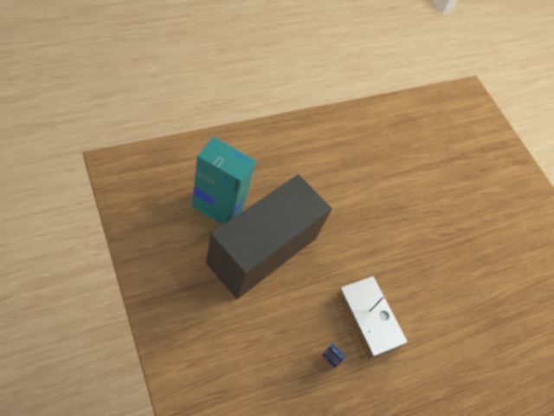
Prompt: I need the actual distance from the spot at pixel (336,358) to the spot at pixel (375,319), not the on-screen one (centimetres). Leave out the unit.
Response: 10.5

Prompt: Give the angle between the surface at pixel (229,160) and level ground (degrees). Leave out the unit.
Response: 0

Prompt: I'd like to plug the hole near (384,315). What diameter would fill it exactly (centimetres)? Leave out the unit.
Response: 2.0

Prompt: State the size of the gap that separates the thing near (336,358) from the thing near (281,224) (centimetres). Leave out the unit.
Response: 16.1

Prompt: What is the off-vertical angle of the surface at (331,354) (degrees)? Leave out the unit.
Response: 1

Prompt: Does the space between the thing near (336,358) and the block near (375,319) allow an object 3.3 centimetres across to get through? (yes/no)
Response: Yes.

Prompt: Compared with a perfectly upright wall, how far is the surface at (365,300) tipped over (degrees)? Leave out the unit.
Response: 90

